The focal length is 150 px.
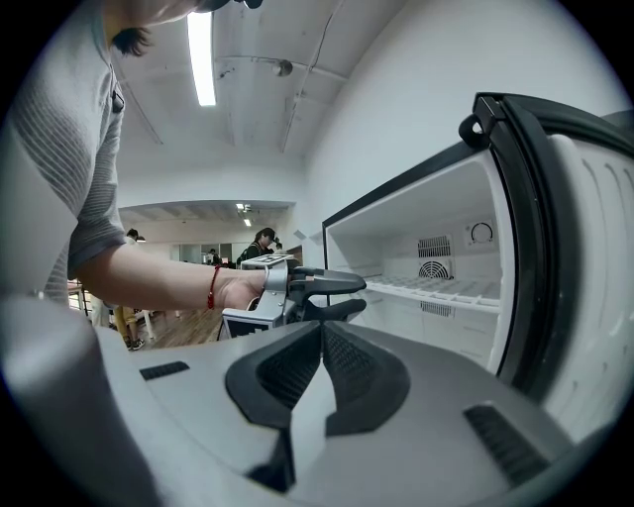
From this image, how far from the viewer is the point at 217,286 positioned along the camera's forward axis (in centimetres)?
16.7

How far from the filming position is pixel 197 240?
3.57 m

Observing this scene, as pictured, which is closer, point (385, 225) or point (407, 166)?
point (385, 225)

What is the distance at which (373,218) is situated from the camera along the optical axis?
304 millimetres

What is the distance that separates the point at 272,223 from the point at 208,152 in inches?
99.15

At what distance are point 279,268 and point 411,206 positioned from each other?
235 millimetres

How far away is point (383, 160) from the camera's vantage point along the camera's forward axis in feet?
3.04

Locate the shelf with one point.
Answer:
(427, 289)

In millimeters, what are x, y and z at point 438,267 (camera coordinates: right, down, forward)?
(288, 47, 315)

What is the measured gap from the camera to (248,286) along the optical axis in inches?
6.78

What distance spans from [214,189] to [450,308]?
278.6 cm

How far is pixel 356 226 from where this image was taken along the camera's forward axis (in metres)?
0.37

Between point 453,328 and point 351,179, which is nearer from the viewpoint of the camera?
point 453,328

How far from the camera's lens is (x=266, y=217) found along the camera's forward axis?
4.11m

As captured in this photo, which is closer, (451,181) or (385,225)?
(451,181)

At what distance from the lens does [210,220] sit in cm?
363.3

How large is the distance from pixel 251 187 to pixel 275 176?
456 millimetres

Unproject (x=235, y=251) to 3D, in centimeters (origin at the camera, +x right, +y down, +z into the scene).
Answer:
(-251.7, 6.3, 399.4)
